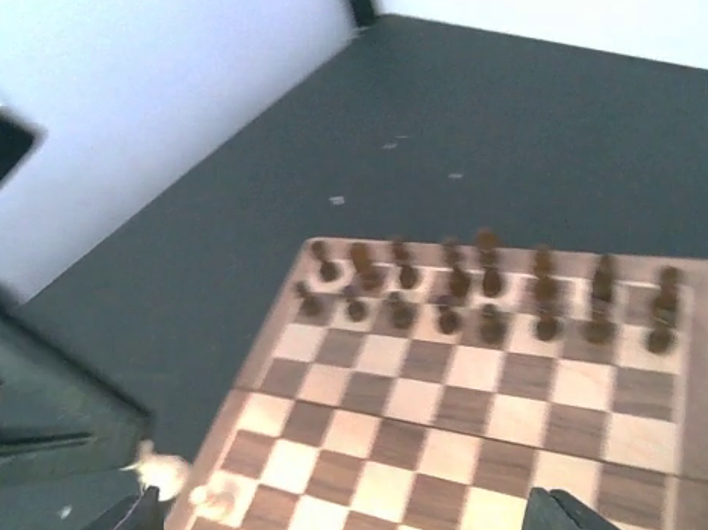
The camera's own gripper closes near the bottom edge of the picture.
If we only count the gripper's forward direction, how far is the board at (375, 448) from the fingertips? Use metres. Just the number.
0.208
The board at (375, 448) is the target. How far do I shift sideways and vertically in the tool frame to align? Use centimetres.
2.1 to the right, then 14.9 down
